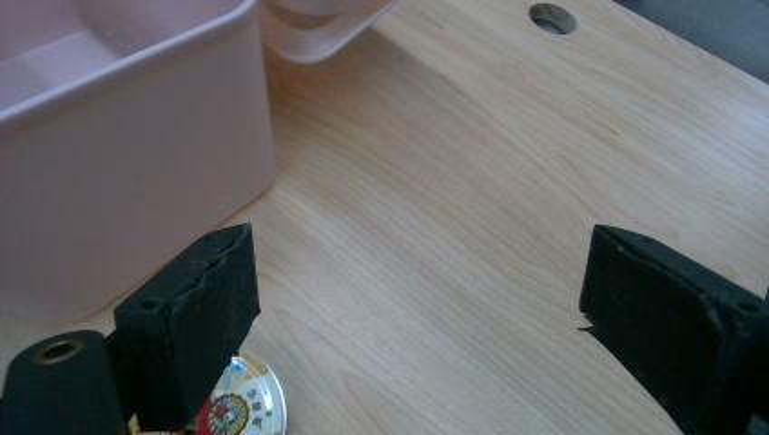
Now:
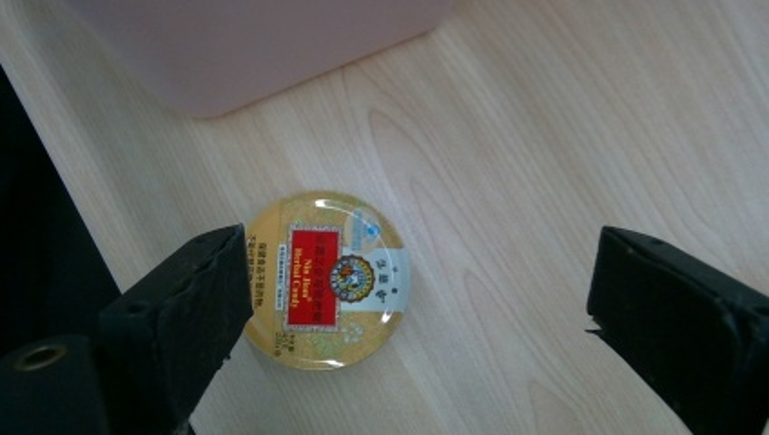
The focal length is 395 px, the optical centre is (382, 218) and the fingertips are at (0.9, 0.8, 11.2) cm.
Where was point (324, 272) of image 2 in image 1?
[201, 418]
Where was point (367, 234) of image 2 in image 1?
[235, 372]
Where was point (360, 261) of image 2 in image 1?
[232, 398]
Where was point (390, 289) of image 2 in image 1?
[265, 413]
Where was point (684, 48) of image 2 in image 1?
[467, 142]
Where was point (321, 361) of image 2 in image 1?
out of view
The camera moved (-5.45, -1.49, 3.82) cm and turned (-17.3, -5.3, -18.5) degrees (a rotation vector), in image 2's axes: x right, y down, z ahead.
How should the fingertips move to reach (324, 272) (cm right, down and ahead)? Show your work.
In image 1: (201, 418)
Lens distortion: small
Corrected for the turn = (201, 418) rotated by (17.3, 5.3, 18.5) degrees = (225, 229)
Shift in x = 225 − 324 = -99 px
Pixels from centre = 225 − 382 = -157 px
Depth = (focal length × move right − pixels from centre × move ahead) ÷ shift = (395 × (-5.45) − (-157) × 3.82) ÷ (-99) = (-2152.75 − (-599.74)) ÷ (-99) = -1553.01 ÷ (-99) = 15.7 cm
Right of the camera = (x − centre x) × depth ÷ focal length = (324 − 382) × 15.7 ÷ 395 = -2.3 cm
Down from the camera = (y − centre y) × depth ÷ focal length = (272 − 218) × 15.7 ÷ 395 = 2.1 cm
Offset = (right, down, depth) − fingertips = (-2.3, 2.1, 15.7) − (0.9, 0.8, 11.2) = (-3.2, 1.3, 4.5) cm
Would the fingertips close on that exact spot? no
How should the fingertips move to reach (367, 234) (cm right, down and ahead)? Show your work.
In image 1: (235, 372)
Lens distortion: small
Corrected for the turn = (235, 372) rotated by (17.3, 5.3, 18.5) degrees = (262, 201)
Shift in x = 262 − 367 = -105 px
Pixels from centre = 262 − 382 = -120 px
Depth = (focal length × move right − pixels from centre × move ahead) ÷ shift = (395 × (-5.45) − (-120) × 3.82) ÷ (-105) = (-2152.75 − (-458.4)) ÷ (-105) = -1694.35 ÷ (-105) = 16.1 cm
Right of the camera = (x − centre x) × depth ÷ focal length = (367 − 382) × 16.1 ÷ 395 = -0.6 cm
Down from the camera = (y − centre y) × depth ÷ focal length = (234 − 218) × 16.1 ÷ 395 = 0.7 cm
Offset = (right, down, depth) − fingertips = (-0.6, 0.7, 16.1) − (0.9, 0.8, 11.2) = (-1.5, -0.1, 4.9) cm
Would the fingertips close on that exact spot? no
